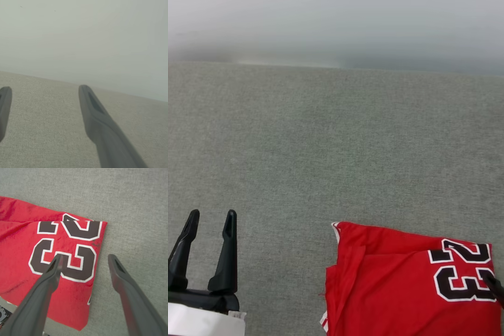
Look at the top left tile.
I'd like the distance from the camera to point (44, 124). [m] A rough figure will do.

0.30 m

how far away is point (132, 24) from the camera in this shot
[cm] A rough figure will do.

66 cm

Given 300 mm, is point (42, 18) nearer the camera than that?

Nope

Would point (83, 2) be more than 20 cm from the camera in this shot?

Yep

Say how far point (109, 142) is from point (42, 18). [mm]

585 mm

